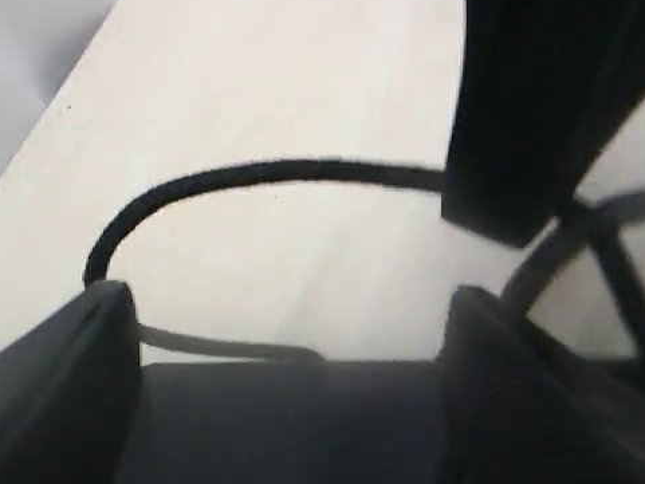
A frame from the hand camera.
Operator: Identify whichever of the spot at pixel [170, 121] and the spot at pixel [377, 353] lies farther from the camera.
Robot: the spot at pixel [170, 121]
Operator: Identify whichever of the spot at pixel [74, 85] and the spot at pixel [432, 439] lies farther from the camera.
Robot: the spot at pixel [74, 85]
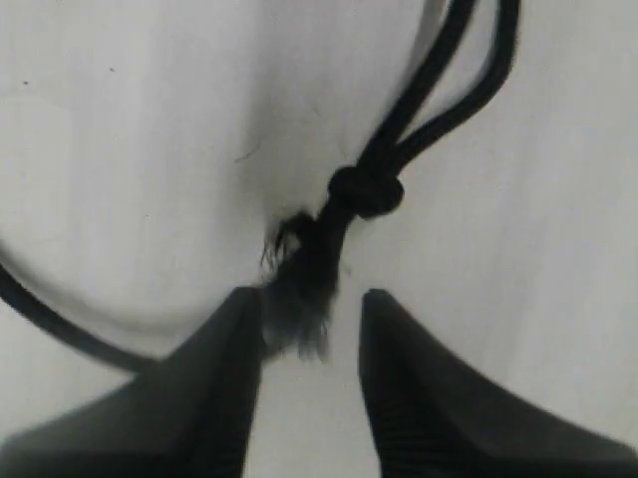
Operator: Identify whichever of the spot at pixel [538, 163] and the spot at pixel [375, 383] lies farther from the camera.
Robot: the spot at pixel [538, 163]
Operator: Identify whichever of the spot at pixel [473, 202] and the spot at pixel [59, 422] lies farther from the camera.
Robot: the spot at pixel [473, 202]
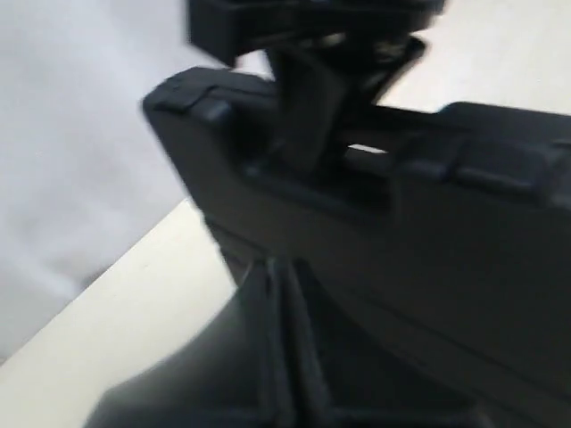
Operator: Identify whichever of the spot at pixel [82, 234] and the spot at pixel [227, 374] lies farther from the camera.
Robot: the spot at pixel [82, 234]
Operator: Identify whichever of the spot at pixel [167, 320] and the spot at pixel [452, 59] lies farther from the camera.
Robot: the spot at pixel [452, 59]
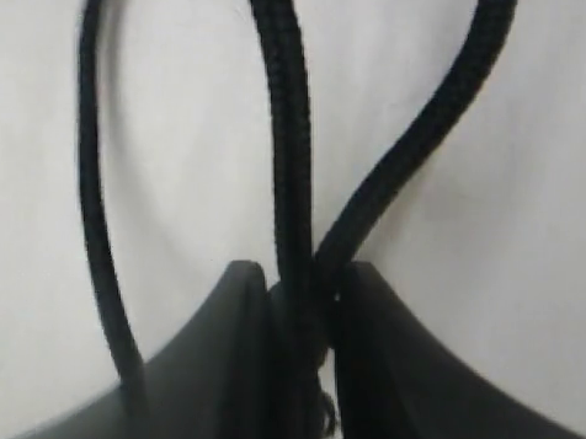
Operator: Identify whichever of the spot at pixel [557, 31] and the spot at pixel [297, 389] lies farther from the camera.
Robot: the spot at pixel [557, 31]
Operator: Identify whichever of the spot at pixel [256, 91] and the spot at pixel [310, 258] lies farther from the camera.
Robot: the spot at pixel [256, 91]
